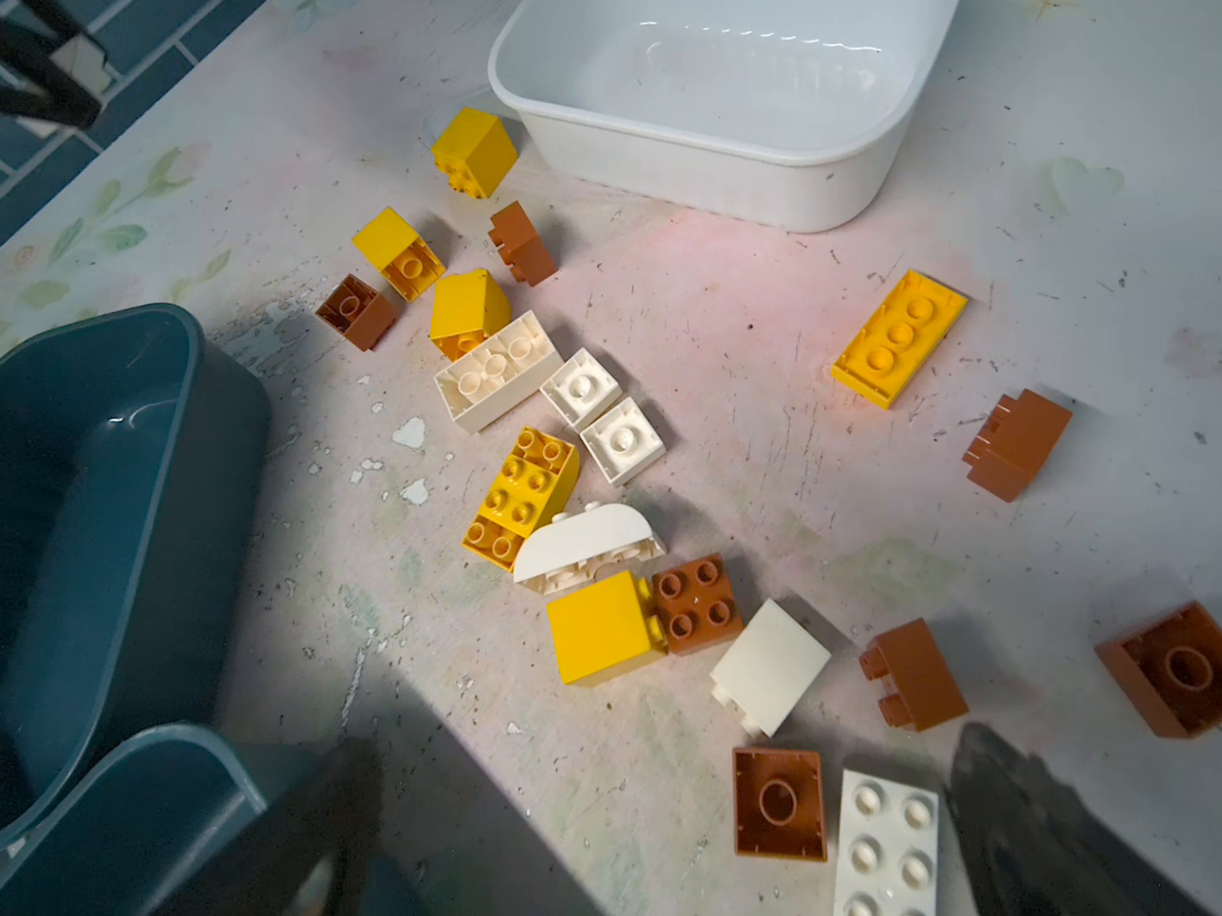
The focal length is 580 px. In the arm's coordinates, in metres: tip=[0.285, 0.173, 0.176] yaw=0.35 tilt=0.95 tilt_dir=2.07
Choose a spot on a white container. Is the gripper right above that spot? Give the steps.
White container: pixel (712, 54)
Going straight down, the gripper lands at: (734, 747)
Offset right in the image: about 0.015 m (measured in the arm's xy plane; from this camera angle, the point appears left of the landing spot)
Offset up in the image: about 0.394 m
Image right, in the arm's axes = (cos(yaw), sin(yaw)) = (cos(0.35), sin(0.35)) = (0.939, 0.343)
Image up, in the arm's axes = (-sin(yaw), cos(yaw)) = (-0.343, 0.939)
Move = offset right * image right + offset up * image up = 0.015 * (0.939, 0.343) + 0.394 * (-0.343, 0.939) = (-0.121, 0.375) m
New position = tip + move = (0.285, 0.173) + (-0.121, 0.375) = (0.164, 0.548) m
Length of the move = sqrt((-0.121)^2 + 0.375^2) = 0.394 m
Lined up (within 0.02 m)? 0.394 >= 0.02, so no
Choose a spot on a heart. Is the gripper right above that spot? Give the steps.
Heart: pixel (1086, 188)
Going straight down, the gripper lands at: (734, 747)
Offset right in the image: about 0.201 m
Offset up in the image: about 0.241 m
Image right, in the arm's axes = (cos(yaw), sin(yaw)) = (cos(0.35), sin(0.35)) = (0.939, 0.343)
Image up, in the arm's axes = (-sin(yaw), cos(yaw)) = (-0.343, 0.939)
Move = offset right * image right + offset up * image up = 0.201 * (0.939, 0.343) + 0.241 * (-0.343, 0.939) = (0.106, 0.295) m
New position = tip + move = (0.285, 0.173) + (0.106, 0.295) = (0.391, 0.468) m
Length of the move = sqrt(0.106^2 + 0.295^2) = 0.313 m
Lined up (within 0.02 m)? 0.313 >= 0.02, so no
